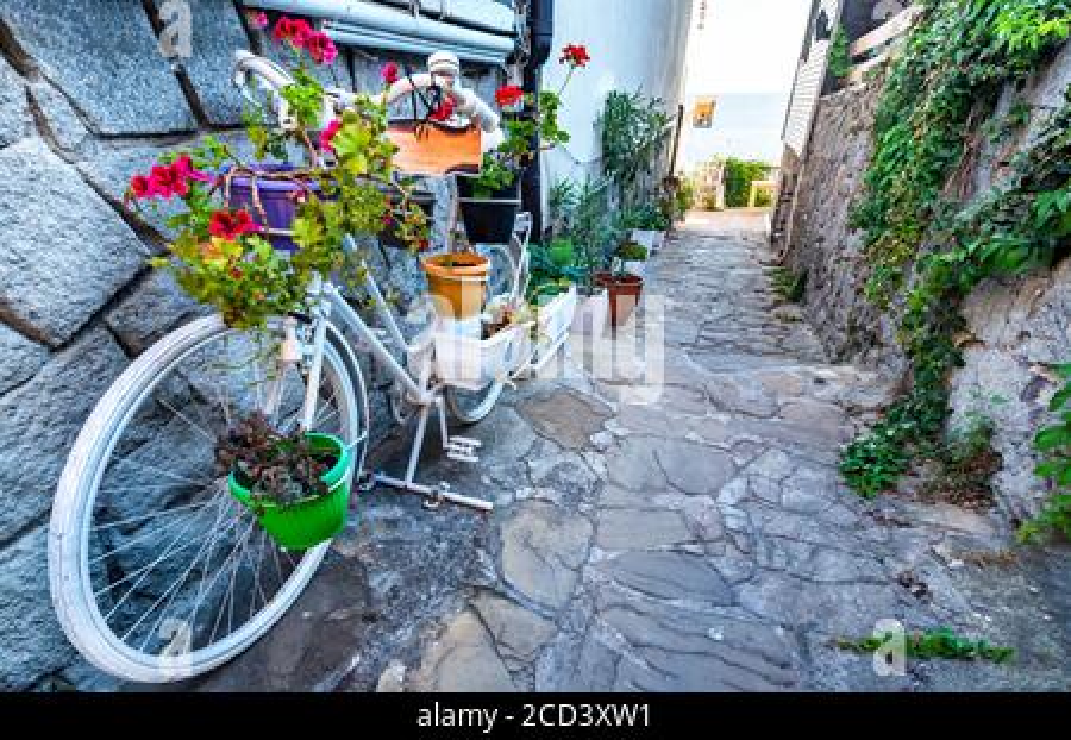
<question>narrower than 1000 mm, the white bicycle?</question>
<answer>yes</answer>
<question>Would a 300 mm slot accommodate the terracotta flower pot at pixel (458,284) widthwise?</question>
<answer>yes</answer>
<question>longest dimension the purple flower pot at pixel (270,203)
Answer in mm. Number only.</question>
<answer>164</answer>
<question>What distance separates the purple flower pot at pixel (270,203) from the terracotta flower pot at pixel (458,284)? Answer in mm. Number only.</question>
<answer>530</answer>
